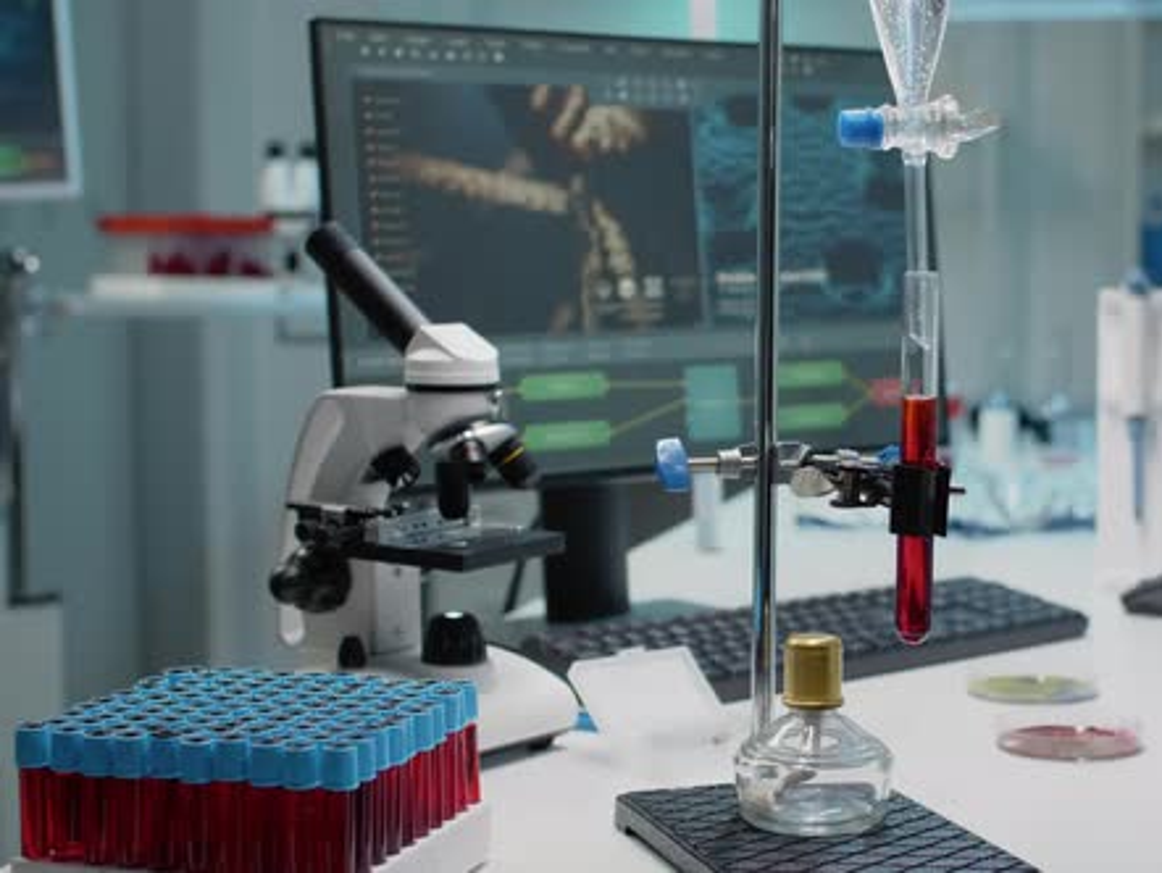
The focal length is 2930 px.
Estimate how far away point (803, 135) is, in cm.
230.2
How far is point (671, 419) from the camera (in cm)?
218.5
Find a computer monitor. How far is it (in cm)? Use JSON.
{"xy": [613, 243], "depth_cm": 217.2}
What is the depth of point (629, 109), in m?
2.185
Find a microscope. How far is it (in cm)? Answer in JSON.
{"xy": [400, 535], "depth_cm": 180.4}
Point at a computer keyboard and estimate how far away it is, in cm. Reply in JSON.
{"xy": [845, 616], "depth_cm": 214.6}
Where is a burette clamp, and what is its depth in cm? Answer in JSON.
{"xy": [832, 479], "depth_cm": 164.1}
